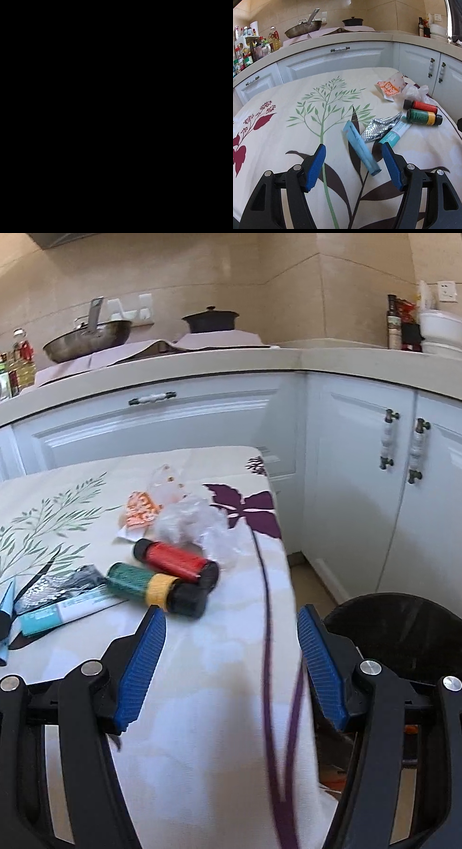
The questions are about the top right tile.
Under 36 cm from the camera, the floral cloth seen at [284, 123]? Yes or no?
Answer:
Yes.
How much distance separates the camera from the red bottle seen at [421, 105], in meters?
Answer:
It's about 0.169 m away.
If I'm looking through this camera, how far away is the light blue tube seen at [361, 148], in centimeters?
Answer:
It's about 12.9 cm away.
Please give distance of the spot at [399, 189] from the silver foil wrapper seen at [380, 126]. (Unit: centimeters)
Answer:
Close to 10.7 cm.
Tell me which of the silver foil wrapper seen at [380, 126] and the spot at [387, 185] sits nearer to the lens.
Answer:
The spot at [387, 185], by the look of it.
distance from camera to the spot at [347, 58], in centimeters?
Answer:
Its depth is about 63.6 cm.
